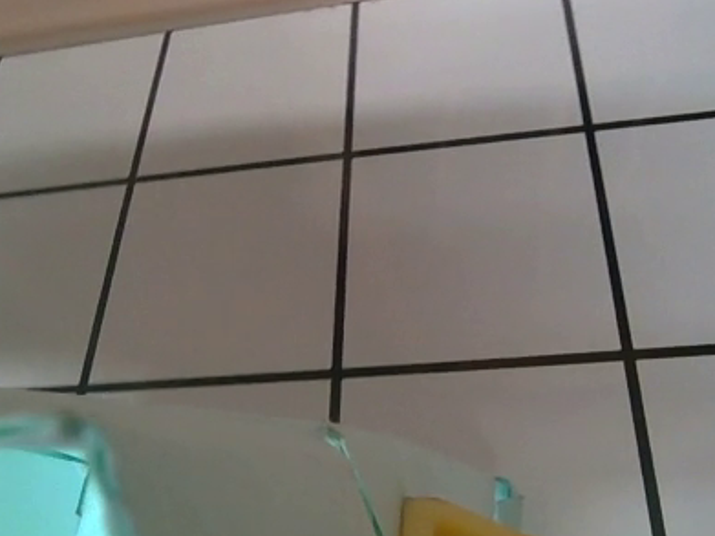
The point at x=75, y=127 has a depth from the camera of 35.6 cm.
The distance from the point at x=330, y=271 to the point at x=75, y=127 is 16.3 cm.
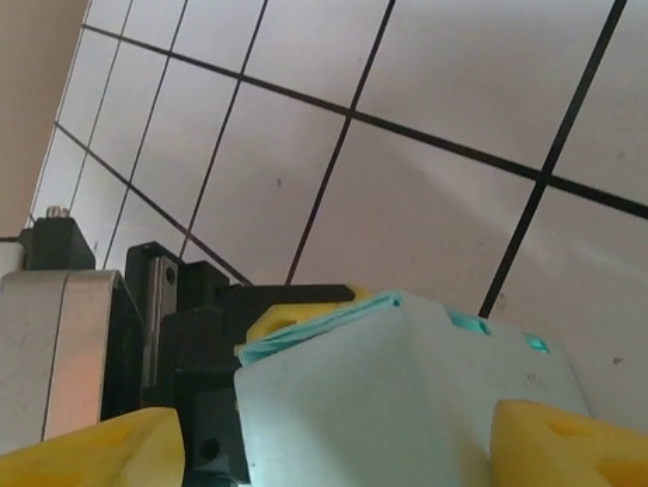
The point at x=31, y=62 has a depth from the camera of 56.6 cm.
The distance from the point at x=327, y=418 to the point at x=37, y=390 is 5.4 cm.
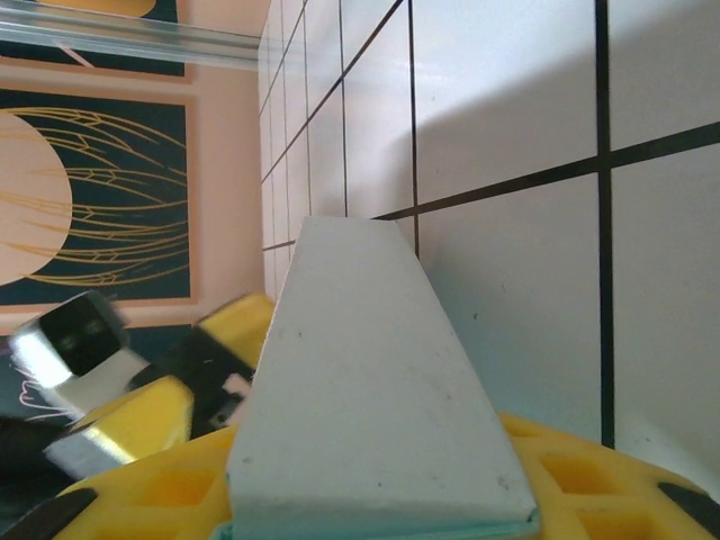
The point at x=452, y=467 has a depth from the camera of 6.2 cm.
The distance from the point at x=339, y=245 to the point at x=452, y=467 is 9.9 cm.
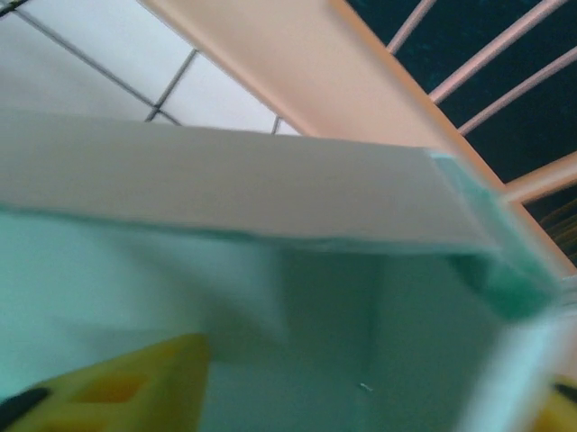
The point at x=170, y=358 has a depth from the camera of 7.6 cm.
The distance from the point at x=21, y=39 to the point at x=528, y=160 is 48.4 cm.
